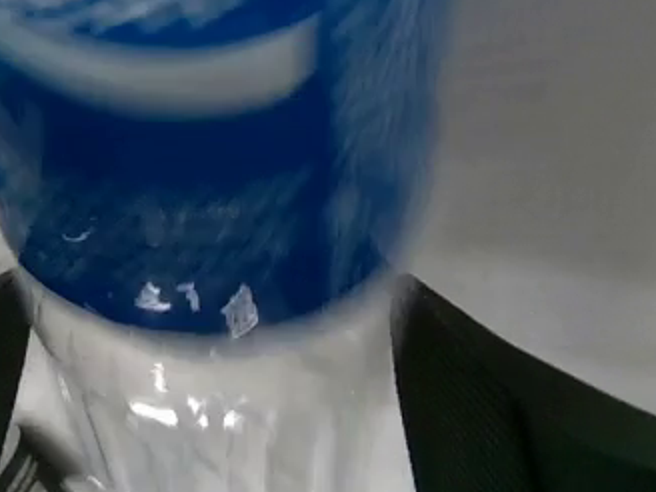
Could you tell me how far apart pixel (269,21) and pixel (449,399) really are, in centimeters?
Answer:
4.8 centimeters.
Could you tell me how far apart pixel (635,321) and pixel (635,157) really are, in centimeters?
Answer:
4.5 centimeters.
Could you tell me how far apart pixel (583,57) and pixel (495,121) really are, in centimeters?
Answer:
1.8 centimeters.
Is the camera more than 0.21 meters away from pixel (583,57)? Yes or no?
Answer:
No.
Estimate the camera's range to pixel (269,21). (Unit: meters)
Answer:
0.082 meters.
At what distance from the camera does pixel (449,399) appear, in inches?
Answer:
3.7 inches.
